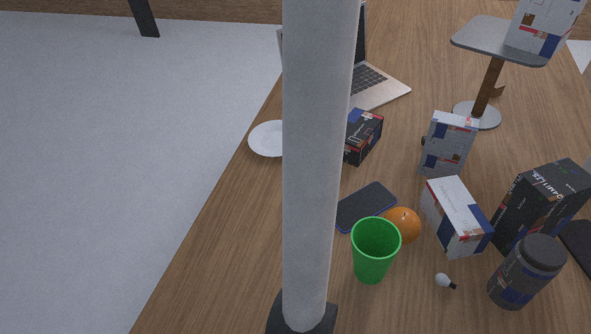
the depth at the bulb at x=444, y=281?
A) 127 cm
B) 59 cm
B
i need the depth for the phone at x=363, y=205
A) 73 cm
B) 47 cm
A
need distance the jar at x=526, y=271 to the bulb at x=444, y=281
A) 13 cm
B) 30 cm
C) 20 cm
A
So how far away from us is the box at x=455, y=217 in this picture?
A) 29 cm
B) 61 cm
B
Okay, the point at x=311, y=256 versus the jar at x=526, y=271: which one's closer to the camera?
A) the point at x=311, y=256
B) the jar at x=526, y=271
A
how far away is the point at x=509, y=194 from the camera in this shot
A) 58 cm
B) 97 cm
A
